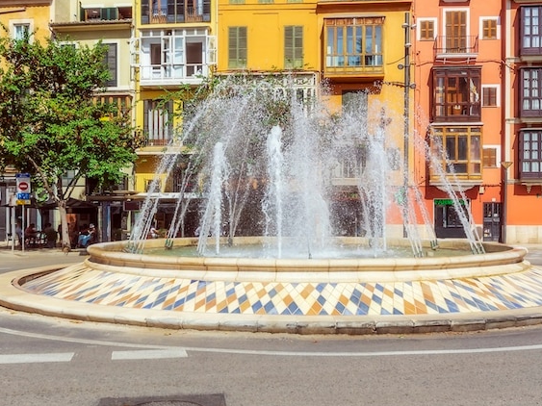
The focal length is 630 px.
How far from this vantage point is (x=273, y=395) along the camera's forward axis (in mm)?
6275

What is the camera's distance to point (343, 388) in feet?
21.6

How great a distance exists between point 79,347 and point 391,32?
3351cm

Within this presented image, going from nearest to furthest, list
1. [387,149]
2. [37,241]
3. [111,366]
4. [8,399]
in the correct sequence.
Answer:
[8,399] < [111,366] < [37,241] < [387,149]

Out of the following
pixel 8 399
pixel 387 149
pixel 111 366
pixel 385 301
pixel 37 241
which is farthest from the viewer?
pixel 387 149

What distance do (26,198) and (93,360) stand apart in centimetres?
1847

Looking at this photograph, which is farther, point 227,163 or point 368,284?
point 227,163

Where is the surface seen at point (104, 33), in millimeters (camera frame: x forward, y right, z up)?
(38123, -10330, 10553)

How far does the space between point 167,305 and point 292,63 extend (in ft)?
92.5

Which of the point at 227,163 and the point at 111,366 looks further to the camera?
the point at 227,163

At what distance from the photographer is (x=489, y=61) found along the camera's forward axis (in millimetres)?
38527

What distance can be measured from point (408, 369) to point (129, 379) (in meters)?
3.09

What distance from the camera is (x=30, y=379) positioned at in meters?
6.73

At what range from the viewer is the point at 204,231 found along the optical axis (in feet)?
59.5

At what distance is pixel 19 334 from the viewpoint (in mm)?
9120

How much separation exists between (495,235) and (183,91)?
67.4 ft

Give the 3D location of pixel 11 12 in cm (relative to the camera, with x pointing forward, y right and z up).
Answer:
(3732, -1602, 1179)

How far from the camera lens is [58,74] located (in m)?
27.7

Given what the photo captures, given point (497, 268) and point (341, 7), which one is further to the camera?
point (341, 7)

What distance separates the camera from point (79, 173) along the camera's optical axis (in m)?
26.2

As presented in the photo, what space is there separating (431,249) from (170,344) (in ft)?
37.8

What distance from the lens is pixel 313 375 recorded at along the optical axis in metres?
7.03

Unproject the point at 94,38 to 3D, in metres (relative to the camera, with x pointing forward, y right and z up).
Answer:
(38.15, -10.94, 10.21)
